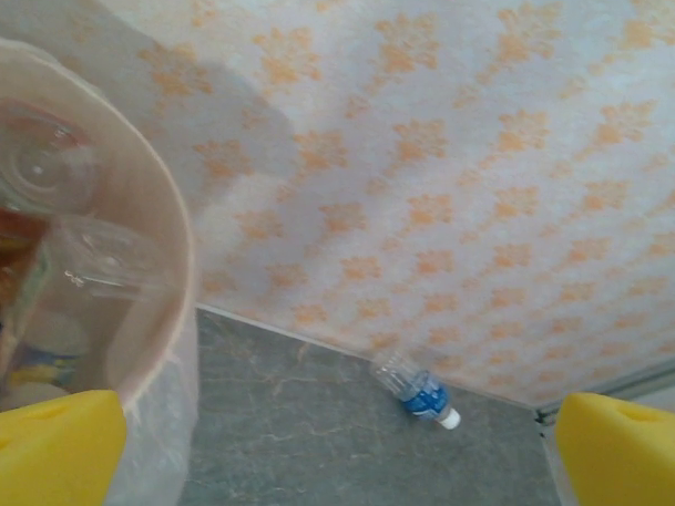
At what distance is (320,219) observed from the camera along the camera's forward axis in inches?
19.16

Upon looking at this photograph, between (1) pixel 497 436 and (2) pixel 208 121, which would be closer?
(2) pixel 208 121

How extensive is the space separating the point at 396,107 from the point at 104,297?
0.919ft

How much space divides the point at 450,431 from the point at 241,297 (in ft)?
1.37

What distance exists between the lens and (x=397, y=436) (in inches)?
25.63

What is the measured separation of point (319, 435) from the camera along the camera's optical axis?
1.888ft

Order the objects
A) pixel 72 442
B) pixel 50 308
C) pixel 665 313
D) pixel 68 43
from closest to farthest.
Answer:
pixel 72 442 → pixel 50 308 → pixel 68 43 → pixel 665 313

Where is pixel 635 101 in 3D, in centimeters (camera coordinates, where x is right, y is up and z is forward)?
(26.4, 13.5, 38.4)

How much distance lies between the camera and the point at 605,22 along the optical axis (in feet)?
1.09

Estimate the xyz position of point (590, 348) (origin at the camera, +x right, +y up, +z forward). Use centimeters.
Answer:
(42.9, -16.2, 73.9)

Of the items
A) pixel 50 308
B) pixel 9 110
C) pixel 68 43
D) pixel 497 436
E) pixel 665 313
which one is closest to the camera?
pixel 50 308

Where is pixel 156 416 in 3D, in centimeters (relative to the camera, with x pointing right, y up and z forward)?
(-8.4, -7.6, 20.0)

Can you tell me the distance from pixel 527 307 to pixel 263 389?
0.39 m

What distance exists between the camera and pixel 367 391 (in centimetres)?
66.4

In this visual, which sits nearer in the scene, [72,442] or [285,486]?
[72,442]

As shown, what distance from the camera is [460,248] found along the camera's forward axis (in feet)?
1.74

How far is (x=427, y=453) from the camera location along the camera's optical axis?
0.67 meters

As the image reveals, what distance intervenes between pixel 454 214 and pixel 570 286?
235 millimetres

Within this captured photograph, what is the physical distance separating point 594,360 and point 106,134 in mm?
827

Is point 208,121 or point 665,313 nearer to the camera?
point 208,121

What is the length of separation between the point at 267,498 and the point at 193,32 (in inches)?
18.77

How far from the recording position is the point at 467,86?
37.0 cm

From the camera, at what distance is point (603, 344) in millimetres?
729
